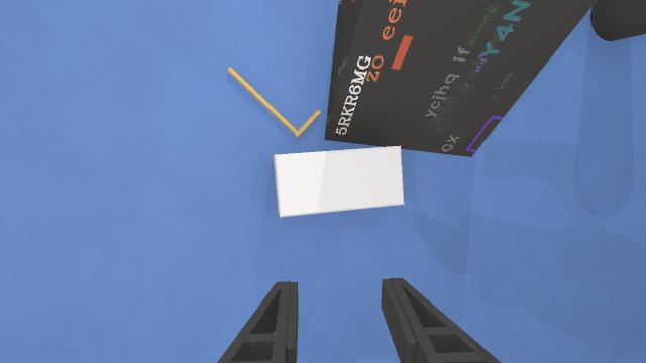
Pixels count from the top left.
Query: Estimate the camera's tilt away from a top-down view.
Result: roughly 10 deg
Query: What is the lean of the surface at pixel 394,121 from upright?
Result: roughly 41 deg
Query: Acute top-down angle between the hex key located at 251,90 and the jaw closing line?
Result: roughly 44 deg
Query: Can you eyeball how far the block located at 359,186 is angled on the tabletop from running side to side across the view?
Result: roughly 4 deg
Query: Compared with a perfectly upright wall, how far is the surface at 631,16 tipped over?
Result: roughly 8 deg
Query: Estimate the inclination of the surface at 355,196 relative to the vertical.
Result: roughly 90 deg
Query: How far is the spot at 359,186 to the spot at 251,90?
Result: roughly 0.12 metres
